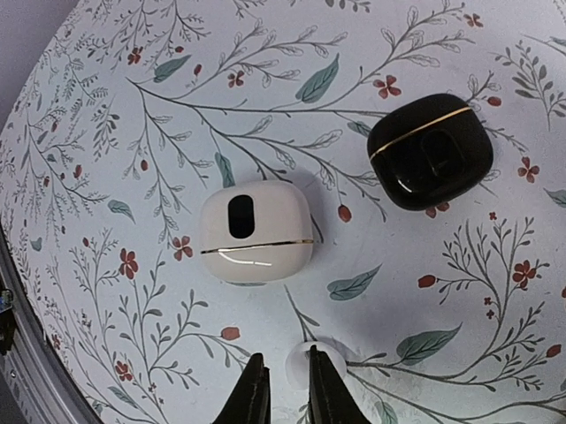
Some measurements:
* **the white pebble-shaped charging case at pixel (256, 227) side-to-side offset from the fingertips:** Left 1.2 cm.
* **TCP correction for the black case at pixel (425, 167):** Right 5.4 cm / up 5.6 cm.
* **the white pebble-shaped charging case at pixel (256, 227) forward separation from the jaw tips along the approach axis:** 4.7 cm.
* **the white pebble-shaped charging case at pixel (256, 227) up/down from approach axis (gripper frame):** Up 2.8 cm.
